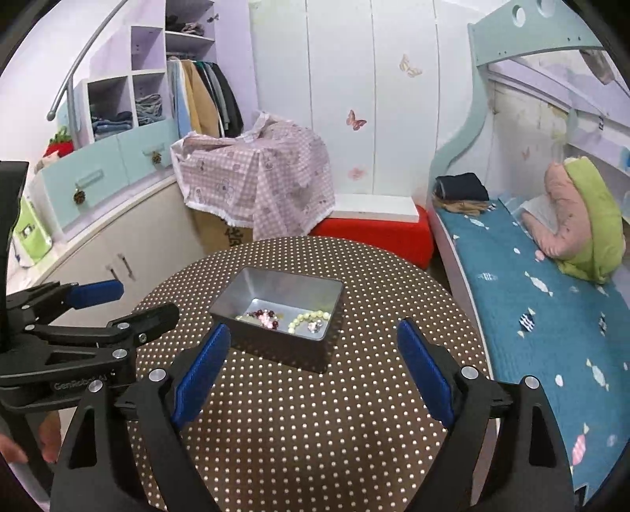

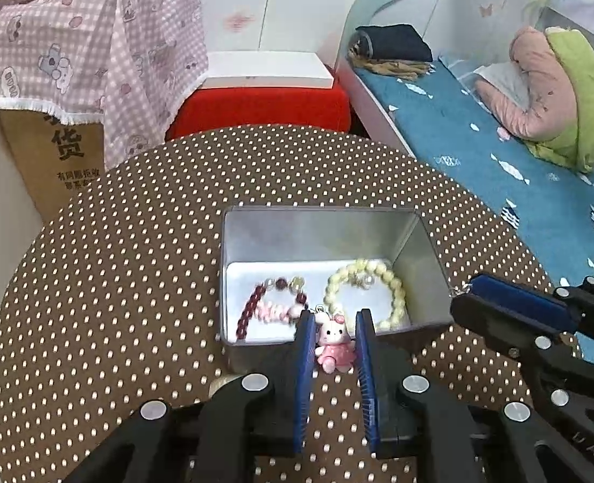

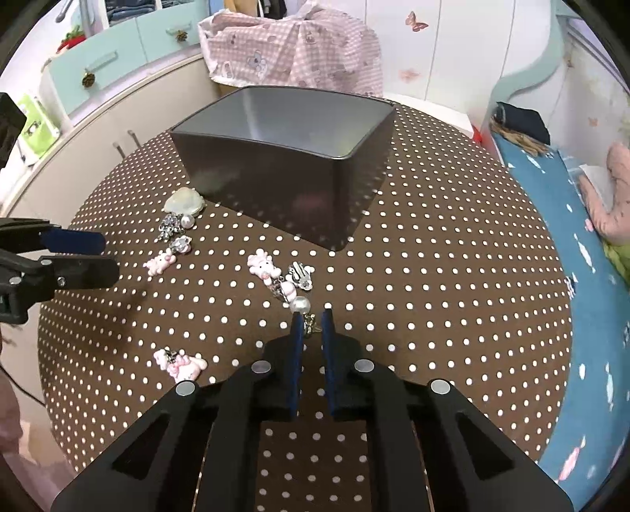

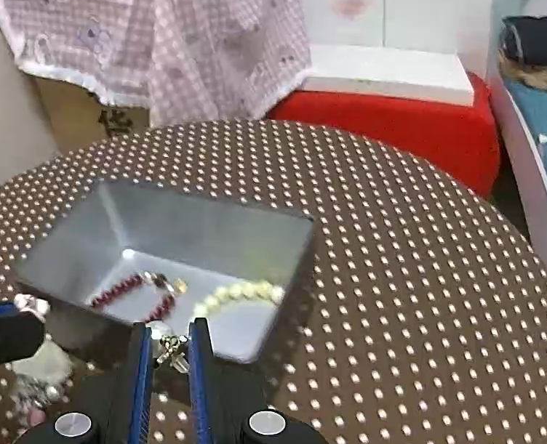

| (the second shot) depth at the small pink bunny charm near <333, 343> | 4.8 in |
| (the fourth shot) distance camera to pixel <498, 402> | 8.6 in |
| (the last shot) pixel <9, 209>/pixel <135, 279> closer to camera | Pixel <135, 279> |
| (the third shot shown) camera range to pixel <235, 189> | 6.2 in |
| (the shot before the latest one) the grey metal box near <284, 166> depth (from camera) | 4.6 in |
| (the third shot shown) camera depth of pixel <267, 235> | 6.6 in |
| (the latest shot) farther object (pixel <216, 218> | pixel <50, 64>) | Pixel <50, 64> |
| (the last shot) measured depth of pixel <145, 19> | 31.0 in |
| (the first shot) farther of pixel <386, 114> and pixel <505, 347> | Pixel <386, 114> |
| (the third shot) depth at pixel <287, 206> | 5.7 in |
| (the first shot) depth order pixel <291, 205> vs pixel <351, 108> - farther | Pixel <351, 108> |
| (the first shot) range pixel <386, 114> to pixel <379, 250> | 48.1 in |
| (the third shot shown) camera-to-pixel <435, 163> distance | 8.2 in |
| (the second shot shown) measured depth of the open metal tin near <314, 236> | 9.9 in |
